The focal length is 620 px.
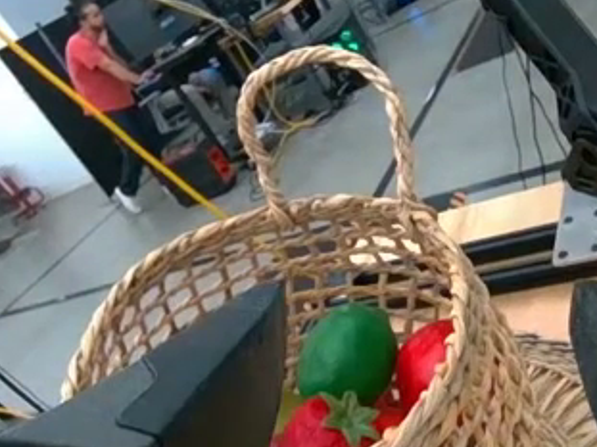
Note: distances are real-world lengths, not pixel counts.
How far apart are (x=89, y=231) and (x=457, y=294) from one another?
535.0 cm

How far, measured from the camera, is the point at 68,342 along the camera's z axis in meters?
3.645

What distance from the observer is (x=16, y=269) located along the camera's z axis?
5394 millimetres

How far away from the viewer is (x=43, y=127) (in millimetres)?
5444

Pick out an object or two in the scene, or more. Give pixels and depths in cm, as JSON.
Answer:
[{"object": "basket", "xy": [482, 398], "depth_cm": 28.5}]

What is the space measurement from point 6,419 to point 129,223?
7.460ft

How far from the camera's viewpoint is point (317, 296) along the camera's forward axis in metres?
0.485

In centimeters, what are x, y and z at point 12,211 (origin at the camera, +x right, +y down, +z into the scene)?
(-242.1, -10.3, 558.1)

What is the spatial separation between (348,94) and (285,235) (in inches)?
168.15

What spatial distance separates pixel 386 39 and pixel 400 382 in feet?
16.427

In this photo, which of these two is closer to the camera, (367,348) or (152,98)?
(367,348)

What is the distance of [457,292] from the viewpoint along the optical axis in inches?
12.25

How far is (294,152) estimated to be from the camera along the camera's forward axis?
4.273 metres

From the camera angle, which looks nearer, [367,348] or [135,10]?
[367,348]

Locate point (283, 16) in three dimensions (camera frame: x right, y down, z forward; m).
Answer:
(-0.106, -1.552, 4.646)

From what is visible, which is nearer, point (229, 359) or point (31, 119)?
point (229, 359)

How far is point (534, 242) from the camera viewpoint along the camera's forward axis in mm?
595

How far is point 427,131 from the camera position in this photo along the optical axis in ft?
10.869
